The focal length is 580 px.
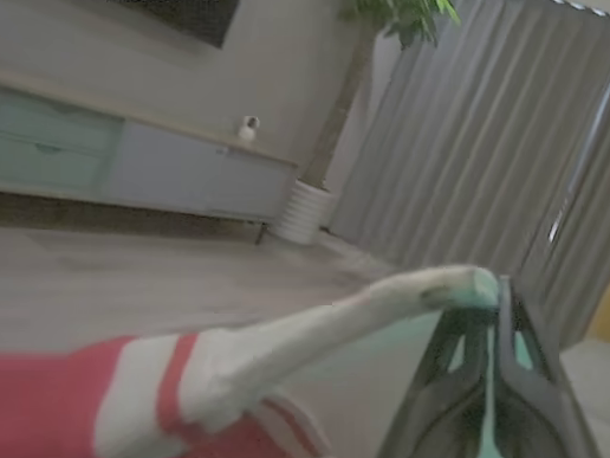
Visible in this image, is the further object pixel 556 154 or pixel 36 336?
pixel 556 154

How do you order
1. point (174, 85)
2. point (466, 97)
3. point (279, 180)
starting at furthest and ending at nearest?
1. point (466, 97)
2. point (279, 180)
3. point (174, 85)

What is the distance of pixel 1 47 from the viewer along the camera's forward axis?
244.1 centimetres

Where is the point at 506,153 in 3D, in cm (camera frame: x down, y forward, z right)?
(-50.9, 368.2, 129.4)

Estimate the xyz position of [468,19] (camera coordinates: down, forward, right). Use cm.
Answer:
(-144.9, 391.8, 109.5)

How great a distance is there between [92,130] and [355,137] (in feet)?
6.58

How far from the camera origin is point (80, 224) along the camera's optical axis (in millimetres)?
2709

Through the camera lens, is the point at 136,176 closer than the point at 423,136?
Yes

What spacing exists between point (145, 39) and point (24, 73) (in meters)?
0.51

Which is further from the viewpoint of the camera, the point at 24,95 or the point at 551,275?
the point at 551,275

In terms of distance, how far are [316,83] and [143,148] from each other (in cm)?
139.1

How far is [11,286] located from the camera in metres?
1.93

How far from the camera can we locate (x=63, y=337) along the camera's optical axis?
1.72m

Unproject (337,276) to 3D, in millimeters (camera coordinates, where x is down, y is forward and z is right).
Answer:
(263, 3318, 179)

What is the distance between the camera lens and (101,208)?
3.00m

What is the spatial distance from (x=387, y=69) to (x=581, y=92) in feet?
4.47

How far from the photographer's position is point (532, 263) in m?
3.51

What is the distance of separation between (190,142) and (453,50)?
81.82 inches

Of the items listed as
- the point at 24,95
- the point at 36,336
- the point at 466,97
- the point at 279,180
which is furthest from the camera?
the point at 466,97

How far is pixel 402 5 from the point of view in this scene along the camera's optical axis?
131.86 inches

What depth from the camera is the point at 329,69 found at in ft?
12.19

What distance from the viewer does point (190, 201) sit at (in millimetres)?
2919

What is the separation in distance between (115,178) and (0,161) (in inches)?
16.18
